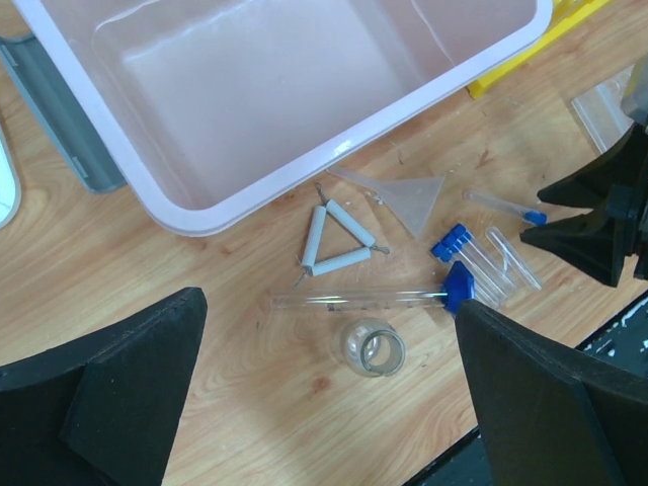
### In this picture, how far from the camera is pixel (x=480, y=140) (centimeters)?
42.5 centimeters

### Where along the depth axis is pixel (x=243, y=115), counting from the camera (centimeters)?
38.7 centimeters

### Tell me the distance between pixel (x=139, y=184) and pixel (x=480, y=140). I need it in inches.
12.8 inches

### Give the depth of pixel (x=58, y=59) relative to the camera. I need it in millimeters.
228 millimeters

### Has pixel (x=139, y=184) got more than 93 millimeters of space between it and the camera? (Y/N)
Y

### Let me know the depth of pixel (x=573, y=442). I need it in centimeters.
7.5 centimeters

